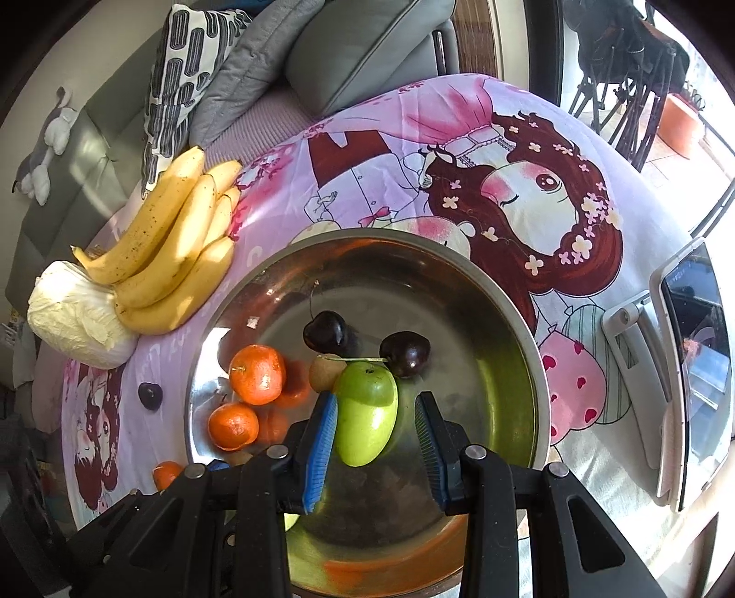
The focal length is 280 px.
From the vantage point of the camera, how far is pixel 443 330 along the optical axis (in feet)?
0.544

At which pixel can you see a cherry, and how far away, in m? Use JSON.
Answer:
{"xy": [150, 394], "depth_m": 0.213}

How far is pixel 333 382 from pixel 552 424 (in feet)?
0.424

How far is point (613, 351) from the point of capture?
0.423 feet

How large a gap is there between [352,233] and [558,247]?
0.140m

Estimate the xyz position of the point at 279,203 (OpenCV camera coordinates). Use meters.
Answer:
(-0.096, -0.124, 0.259)

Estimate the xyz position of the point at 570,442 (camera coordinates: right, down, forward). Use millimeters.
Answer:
(112, 66, 120)

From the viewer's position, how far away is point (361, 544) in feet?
0.450

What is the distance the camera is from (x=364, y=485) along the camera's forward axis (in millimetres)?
152

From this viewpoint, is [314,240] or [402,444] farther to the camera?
[314,240]

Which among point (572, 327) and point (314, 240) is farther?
point (314, 240)

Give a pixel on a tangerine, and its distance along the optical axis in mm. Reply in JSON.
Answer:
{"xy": [166, 474], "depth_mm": 169}

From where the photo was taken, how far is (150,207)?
18.2cm

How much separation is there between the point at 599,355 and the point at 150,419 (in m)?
0.399

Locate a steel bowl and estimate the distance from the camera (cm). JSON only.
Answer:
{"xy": [506, 313], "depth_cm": 12.9}

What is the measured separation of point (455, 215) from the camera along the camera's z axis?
0.186m

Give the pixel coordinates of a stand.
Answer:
(640, 377)

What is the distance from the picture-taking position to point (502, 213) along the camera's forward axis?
17.6cm

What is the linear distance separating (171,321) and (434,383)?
0.260m

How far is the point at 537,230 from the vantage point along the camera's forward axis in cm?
16.4

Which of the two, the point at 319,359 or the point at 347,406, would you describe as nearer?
the point at 347,406

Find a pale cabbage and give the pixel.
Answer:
(74,318)
